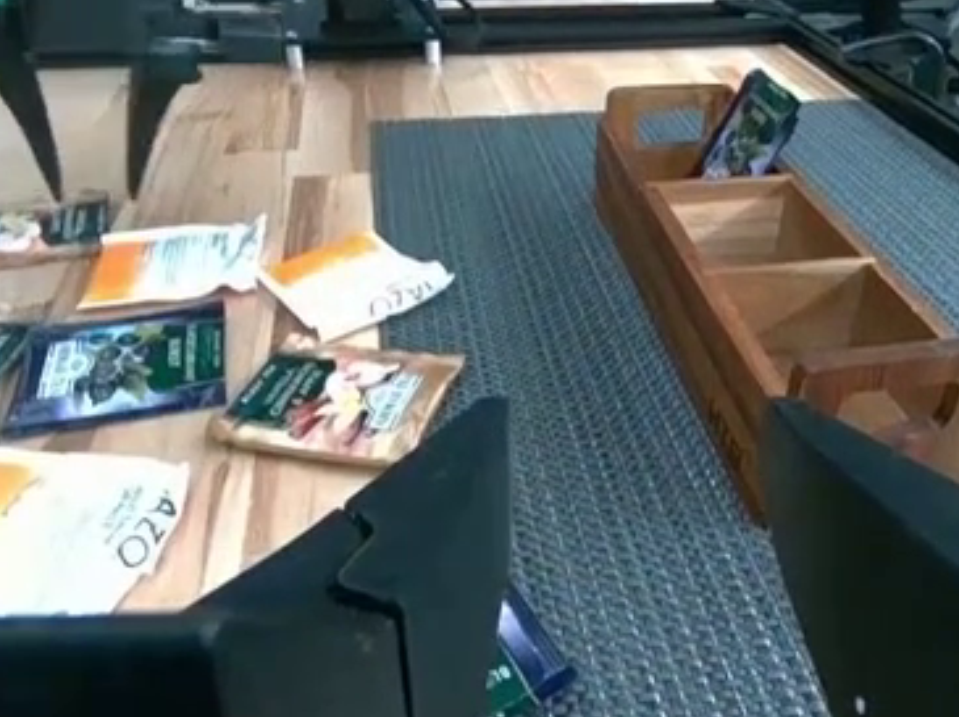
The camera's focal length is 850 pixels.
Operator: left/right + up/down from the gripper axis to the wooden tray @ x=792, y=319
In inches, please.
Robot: Right 3.1 inches, down 2.9 inches.
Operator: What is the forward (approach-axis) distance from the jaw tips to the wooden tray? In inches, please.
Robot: 8.4 inches.
